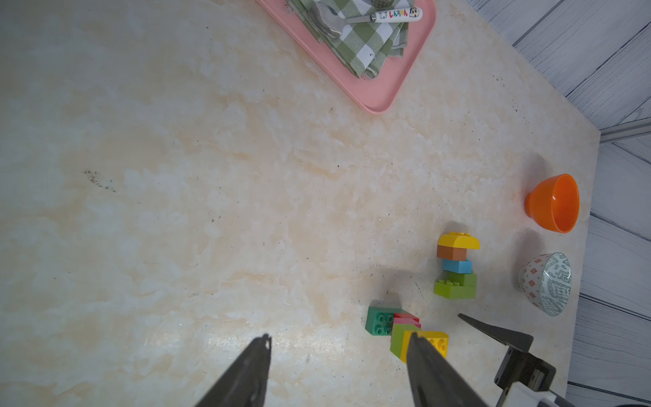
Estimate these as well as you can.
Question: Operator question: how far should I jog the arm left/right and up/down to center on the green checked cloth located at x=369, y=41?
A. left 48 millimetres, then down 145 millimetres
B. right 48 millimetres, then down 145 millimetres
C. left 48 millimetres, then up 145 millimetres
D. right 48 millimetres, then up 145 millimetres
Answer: D

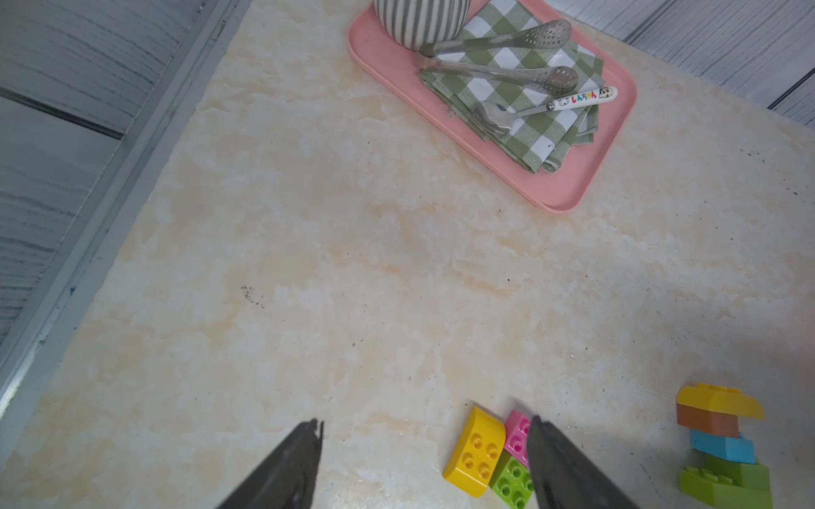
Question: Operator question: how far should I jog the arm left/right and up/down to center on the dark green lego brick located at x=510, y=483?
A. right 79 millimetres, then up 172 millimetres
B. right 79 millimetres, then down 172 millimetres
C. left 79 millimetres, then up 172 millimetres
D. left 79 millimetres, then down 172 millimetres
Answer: B

